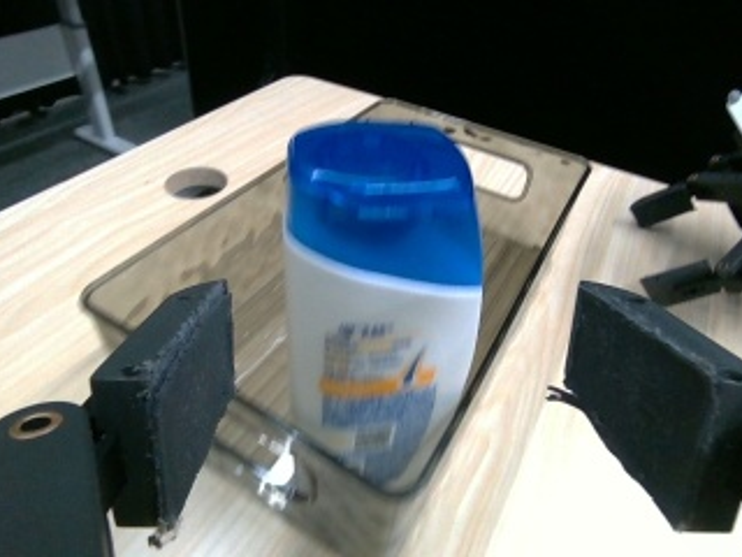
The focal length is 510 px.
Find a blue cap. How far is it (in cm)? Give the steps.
Position in the image: (383, 203)
Opposite edges: (288, 204), (474, 204)
Apparent size = 474 - 288 = 186 px
Actual size ≈ 5.0 cm
Distance from the camera = focal length * actual size / apparent size = 510 * 5.0 / 186 = 13.7 cm
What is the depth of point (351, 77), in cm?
120.1
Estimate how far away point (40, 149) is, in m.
1.647
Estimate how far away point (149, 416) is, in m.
0.065
